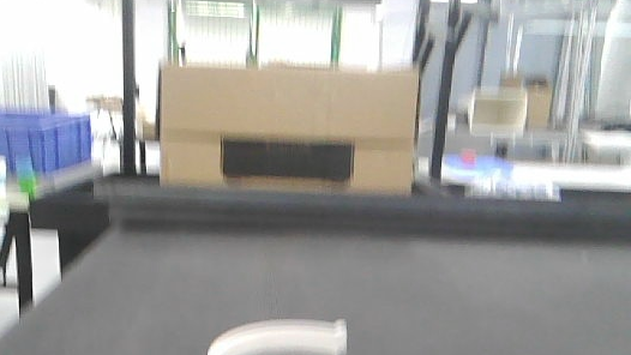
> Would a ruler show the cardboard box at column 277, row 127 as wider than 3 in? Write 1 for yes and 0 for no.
1
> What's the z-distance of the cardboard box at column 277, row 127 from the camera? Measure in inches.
42.4 in
